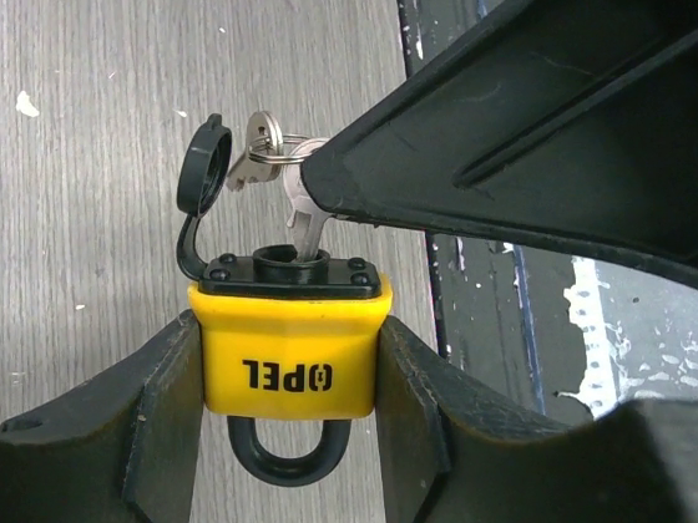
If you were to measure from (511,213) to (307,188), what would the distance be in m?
0.045

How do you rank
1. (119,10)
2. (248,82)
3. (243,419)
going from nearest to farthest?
(243,419)
(119,10)
(248,82)

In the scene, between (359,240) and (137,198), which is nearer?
(137,198)

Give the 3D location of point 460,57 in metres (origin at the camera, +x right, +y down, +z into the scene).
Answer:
(0.021, -0.040, 0.107)

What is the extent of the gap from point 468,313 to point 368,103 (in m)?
0.125

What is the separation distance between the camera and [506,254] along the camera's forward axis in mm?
321

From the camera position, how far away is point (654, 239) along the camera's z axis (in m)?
0.110

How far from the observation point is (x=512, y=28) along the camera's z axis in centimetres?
10.4

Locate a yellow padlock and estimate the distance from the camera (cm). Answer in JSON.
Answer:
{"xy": [288, 356], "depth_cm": 12.9}

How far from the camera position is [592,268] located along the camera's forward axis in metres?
0.354

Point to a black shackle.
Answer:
[288,450]

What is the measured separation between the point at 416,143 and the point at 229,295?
0.055 m

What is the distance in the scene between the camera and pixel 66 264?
0.657ft

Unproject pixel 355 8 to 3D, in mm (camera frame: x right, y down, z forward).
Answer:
(3, -140, 296)

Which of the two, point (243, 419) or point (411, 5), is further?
point (411, 5)

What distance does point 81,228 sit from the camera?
0.673 ft

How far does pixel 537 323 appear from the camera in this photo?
1.056ft

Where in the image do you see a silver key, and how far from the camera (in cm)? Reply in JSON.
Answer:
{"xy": [304, 219], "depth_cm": 13.2}

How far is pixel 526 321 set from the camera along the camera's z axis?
32.0 centimetres

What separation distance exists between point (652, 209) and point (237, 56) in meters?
0.203
